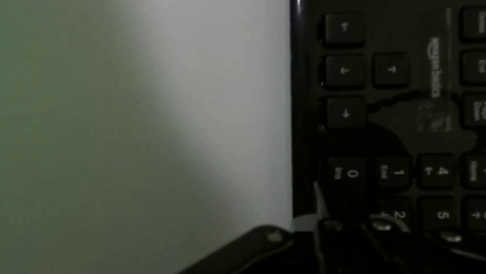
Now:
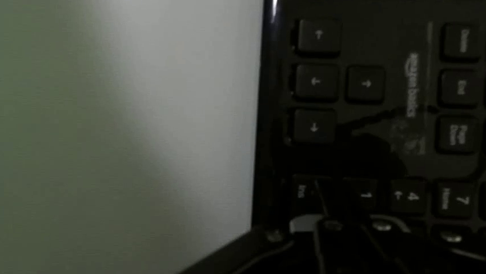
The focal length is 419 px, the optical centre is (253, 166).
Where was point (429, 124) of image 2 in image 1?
[453, 103]
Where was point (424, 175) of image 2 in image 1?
[451, 151]
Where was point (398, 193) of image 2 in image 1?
[428, 169]
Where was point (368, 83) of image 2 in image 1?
[394, 69]
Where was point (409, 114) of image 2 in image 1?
[434, 95]
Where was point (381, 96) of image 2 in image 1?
[407, 80]
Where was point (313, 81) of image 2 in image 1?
[342, 71]
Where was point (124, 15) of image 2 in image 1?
[161, 23]
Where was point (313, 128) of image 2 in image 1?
[345, 114]
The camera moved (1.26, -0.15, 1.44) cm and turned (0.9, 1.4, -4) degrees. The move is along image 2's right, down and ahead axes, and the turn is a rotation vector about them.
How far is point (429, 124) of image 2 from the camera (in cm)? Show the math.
Same point in image 1: (453, 103)
Lens distortion: small
Without the rotation = (453, 103) rotated by (-0.9, -1.4, 4) degrees = (444, 124)
Parallax in x = 444 - 429 = 15 px
Pixels from centre = 444 - 253 = 191 px
Depth = (focal length * move right - pixels from centre * move ahead) / parallax = (419 * 1.26 - 191 * 1.44) / 15 = (527.94 - 275.04) / 15 = 252.9 / 15 = 16.9 cm
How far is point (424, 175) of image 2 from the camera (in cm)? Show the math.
Same point in image 1: (451, 151)
Lens distortion: small
Without the rotation = (451, 151) rotated by (-0.9, -1.4, 4) degrees = (439, 171)
Parallax in x = 439 - 424 = 15 px
Pixels from centre = 439 - 253 = 186 px
Depth = (focal length * move right - pixels from centre * move ahead) / parallax = (419 * 1.26 - 186 * 1.44) / 15 = (527.94 - 267.84) / 15 = 260.1 / 15 = 17.3 cm
